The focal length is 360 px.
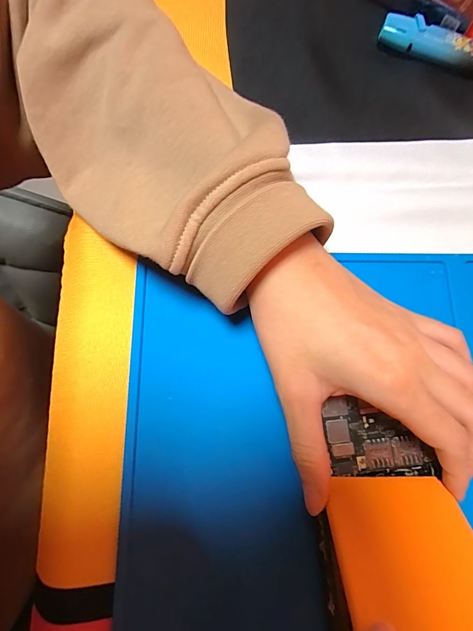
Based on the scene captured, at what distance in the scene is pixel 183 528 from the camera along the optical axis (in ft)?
0.598

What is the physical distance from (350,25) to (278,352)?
0.264 m

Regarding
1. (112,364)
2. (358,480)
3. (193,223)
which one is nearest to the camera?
(193,223)

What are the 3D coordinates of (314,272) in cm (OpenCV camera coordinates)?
(3.7, -2.0, 16.8)

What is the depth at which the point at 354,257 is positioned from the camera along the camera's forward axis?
21.5 centimetres

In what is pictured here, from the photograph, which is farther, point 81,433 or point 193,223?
point 81,433

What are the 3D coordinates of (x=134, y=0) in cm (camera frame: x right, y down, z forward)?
(-5.3, -16.5, 18.6)

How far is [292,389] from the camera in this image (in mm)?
170

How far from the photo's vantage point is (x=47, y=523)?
7.36 inches

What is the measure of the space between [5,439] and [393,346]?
270mm

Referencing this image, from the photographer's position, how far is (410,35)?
0.241 meters

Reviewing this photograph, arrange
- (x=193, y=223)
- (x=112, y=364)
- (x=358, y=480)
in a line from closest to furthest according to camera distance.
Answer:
1. (x=193, y=223)
2. (x=358, y=480)
3. (x=112, y=364)

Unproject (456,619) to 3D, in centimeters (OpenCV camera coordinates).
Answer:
(8.2, 11.3, 13.2)

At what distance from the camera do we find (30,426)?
27.6cm

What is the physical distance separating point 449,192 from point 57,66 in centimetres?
24.1

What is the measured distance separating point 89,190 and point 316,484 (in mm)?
198

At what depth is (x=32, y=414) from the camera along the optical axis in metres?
0.270

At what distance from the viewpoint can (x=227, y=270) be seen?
0.525 feet

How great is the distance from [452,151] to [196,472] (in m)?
0.260

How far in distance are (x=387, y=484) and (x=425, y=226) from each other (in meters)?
0.153

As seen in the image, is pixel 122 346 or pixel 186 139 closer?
pixel 186 139

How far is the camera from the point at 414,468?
185 mm
